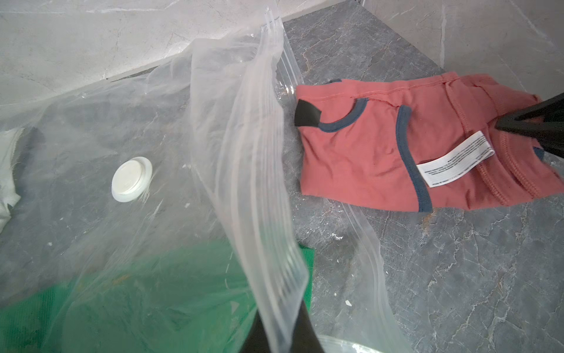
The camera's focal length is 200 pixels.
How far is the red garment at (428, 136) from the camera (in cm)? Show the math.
True span ≈ 18.0 cm
Opposite edges: (424, 78), (433, 206)
Span in the image = √((433 − 424)² + (206 − 78)²) = 128 px
Distance from the camera = focal length × true span ÷ span in the image = 200 × 18.0 ÷ 128 = 28.1 cm
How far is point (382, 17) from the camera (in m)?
0.49
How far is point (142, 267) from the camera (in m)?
0.21
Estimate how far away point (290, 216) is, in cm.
24.2
